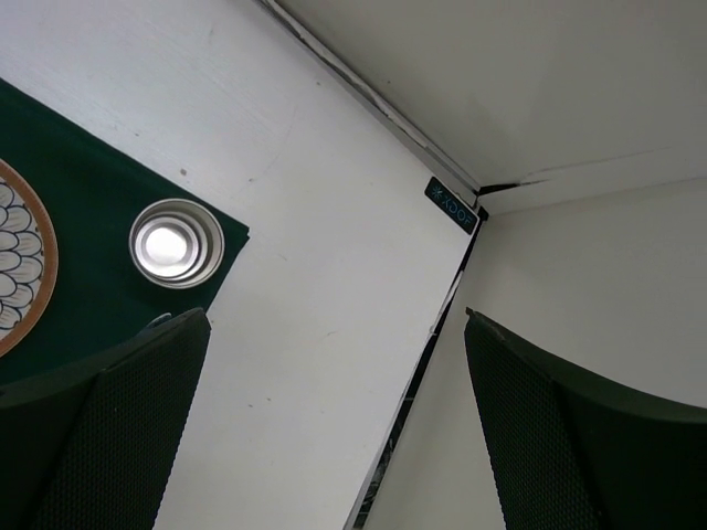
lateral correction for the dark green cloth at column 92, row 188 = 24.5 centimeters to the left
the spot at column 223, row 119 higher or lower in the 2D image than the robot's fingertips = higher
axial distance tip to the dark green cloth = 23.6 centimeters
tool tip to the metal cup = 35.1 centimeters
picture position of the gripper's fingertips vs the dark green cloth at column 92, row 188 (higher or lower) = lower
